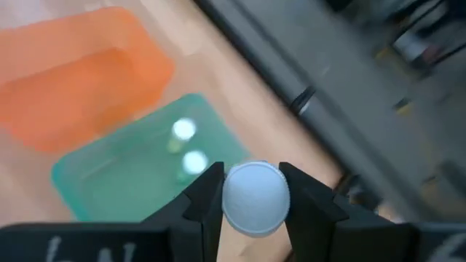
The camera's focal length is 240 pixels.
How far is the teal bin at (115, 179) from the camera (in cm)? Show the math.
Real span ≈ 23.0 cm
Edge pixels: (67, 205), (226, 126)
Span in pixels = √((226 - 67)² + (205 - 126)²) = 178 px
Depth = focal length × real span / span in pixels = 240 × 23.0 / 178 = 31.0 cm
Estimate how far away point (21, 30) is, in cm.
26.6
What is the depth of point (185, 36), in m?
0.426
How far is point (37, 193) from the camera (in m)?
0.250
